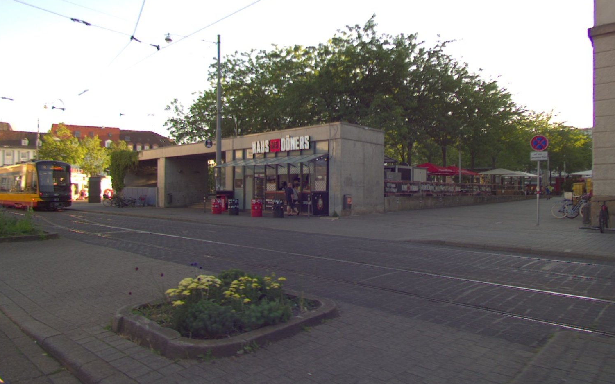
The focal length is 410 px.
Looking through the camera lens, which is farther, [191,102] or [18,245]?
[191,102]

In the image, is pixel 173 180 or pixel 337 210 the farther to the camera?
pixel 173 180

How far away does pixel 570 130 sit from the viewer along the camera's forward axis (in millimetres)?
60937

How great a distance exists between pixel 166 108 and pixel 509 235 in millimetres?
36269

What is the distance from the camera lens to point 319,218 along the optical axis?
1999cm

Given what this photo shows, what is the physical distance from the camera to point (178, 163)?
34.1m

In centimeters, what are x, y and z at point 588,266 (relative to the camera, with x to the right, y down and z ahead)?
(517, 134, 738)

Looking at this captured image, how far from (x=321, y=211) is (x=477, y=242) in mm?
11370

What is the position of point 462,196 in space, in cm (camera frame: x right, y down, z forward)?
(1235, 32, 3214)

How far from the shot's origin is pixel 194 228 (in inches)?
600

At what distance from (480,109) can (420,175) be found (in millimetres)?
17336

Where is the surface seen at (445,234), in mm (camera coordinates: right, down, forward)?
(4188, 1242, 12241)

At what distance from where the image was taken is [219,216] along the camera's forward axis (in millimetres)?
22407

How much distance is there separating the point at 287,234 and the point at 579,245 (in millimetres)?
8101

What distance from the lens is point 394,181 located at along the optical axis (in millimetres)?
24711

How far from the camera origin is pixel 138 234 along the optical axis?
1324 centimetres

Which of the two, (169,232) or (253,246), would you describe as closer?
(253,246)

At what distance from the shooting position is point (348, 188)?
68.7 ft

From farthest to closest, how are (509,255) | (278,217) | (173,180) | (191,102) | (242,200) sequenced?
(191,102) > (173,180) > (242,200) > (278,217) > (509,255)

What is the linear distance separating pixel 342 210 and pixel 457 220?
5.63m

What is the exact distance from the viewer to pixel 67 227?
52.6 feet

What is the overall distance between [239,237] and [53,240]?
4978 mm

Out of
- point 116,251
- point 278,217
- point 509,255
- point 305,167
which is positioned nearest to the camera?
point 509,255
